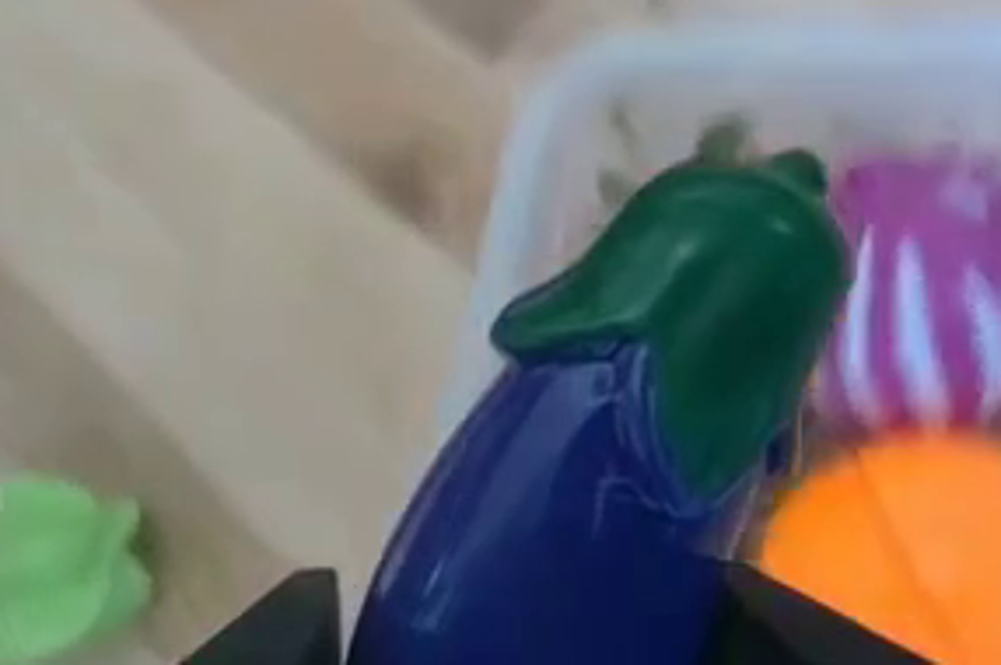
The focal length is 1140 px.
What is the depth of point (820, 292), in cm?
8.9
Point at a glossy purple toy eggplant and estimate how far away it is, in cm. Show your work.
Position in the image: (568, 635)
Edge pixels: (420, 484), (720, 565)
Span in the image = √((720 - 420)² + (565 - 484)²) = 311 px
True span ≈ 2.6 cm
Distance = focal length · true span / span in the image = 1140 · 2.6 / 311 = 9.5 cm
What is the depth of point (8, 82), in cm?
37.0
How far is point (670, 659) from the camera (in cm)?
9.2
